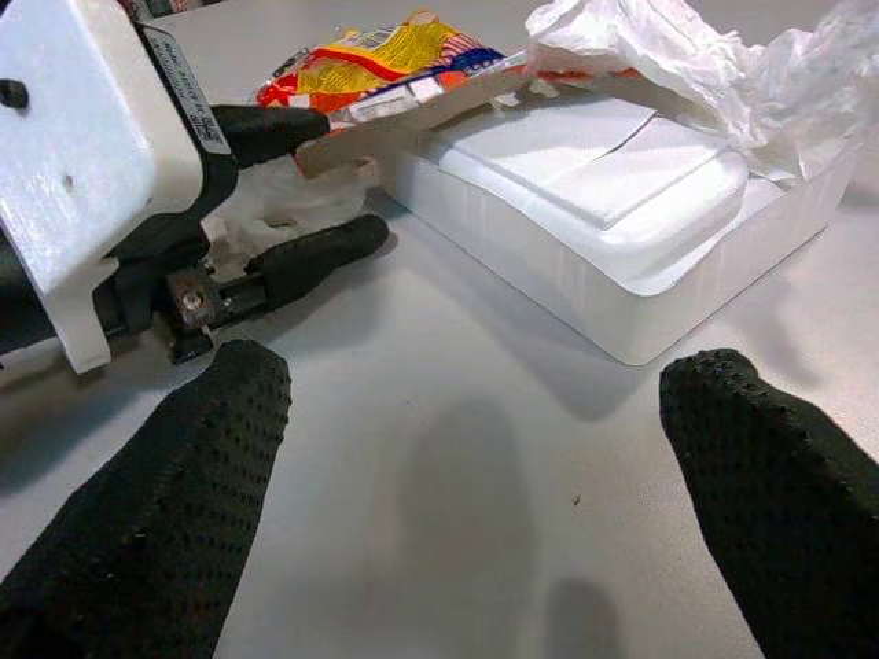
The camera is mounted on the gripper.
If this image were split down the middle into two tiles, which tile would lack the white foam box at (629, 225), left or right?
a: left
b: right
a

If the camera were level and pointing due south, would the white foam box at (629, 225) be toward the west or east?
a: west
b: east
a

